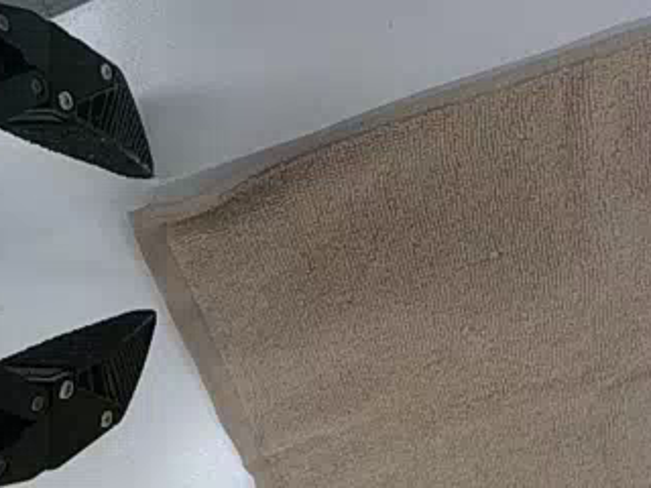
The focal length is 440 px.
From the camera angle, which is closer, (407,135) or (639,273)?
(407,135)

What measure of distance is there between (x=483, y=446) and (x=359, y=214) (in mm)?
159

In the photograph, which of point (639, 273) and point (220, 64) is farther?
point (639, 273)

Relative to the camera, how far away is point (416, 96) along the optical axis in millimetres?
208

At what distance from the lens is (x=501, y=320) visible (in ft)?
0.78

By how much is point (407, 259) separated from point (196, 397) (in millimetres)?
137

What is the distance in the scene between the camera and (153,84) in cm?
19.6

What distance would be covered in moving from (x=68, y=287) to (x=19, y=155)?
66 mm

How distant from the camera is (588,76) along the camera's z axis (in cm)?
20.7

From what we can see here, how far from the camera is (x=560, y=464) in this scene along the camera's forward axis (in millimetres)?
267

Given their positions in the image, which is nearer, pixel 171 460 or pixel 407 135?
pixel 407 135

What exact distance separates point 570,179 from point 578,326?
3.25 inches

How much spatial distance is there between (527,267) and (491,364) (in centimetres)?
5.7

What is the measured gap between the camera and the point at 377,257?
0.735ft

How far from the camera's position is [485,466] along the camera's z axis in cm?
26.3

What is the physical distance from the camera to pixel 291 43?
199mm

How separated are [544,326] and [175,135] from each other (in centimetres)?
21.5

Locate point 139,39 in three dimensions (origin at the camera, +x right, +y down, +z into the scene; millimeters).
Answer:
(-83, -92, 194)

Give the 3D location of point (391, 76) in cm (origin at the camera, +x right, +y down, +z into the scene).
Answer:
(3.0, -7.8, 20.5)

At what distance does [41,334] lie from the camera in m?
0.22

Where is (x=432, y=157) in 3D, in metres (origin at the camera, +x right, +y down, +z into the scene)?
(0.051, -0.041, 0.212)
